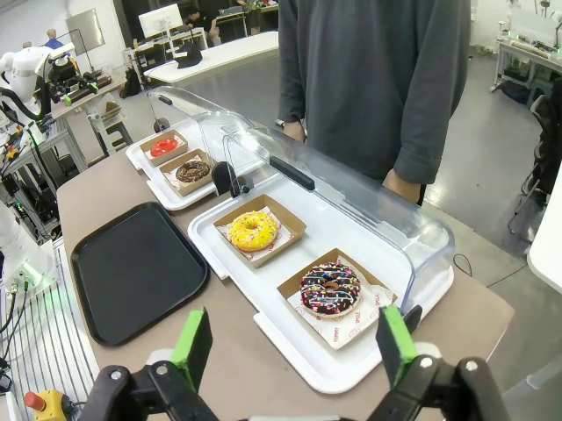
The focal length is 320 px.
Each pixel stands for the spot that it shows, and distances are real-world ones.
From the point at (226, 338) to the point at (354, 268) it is twenty-three centimetres.
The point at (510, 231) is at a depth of one hundred forty-seven centimetres.
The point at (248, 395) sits forty centimetres from the camera.
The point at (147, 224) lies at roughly seventy centimetres from the camera.
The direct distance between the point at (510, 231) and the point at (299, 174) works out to one hundred sixty-six centimetres.
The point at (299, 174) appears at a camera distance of forty-two centimetres.
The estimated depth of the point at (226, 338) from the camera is forty-seven centimetres.
